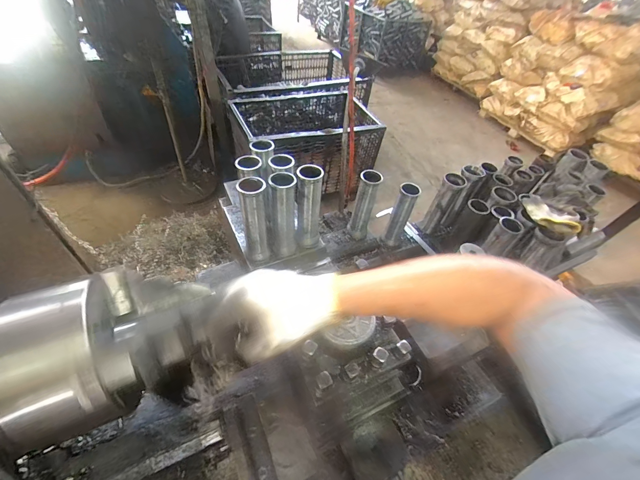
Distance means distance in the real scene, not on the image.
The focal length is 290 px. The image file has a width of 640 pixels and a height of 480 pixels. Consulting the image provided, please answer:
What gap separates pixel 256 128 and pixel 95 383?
2011mm

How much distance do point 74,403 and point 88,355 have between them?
0.056 metres

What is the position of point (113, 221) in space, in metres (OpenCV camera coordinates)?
(-1.328, -0.120, 1.894)

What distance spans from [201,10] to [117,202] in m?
1.235

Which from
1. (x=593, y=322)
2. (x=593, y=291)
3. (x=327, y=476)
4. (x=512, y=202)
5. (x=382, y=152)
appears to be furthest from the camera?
(x=382, y=152)

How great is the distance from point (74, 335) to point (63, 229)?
63.1 centimetres

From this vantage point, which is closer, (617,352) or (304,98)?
(617,352)

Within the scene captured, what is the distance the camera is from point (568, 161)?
32.43 inches

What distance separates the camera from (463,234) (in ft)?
2.584

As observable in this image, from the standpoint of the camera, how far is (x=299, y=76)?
246.1 cm

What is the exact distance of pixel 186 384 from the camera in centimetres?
54.8

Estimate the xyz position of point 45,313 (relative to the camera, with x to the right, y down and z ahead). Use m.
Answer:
(-0.329, 0.088, 0.353)

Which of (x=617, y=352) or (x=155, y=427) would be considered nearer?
(x=617, y=352)

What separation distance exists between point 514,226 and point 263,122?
1848 millimetres

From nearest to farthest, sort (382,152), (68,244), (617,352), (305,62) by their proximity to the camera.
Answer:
(617,352) → (68,244) → (305,62) → (382,152)

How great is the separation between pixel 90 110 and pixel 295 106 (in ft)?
4.193

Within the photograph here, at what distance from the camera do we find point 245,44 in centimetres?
227.4

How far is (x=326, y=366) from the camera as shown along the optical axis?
1.301ft

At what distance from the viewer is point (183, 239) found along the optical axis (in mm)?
1308

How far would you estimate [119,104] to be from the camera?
1.862 m

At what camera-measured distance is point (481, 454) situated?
124.0 cm

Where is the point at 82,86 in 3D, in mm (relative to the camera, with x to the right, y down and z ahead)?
(-1415, -916, 1758)
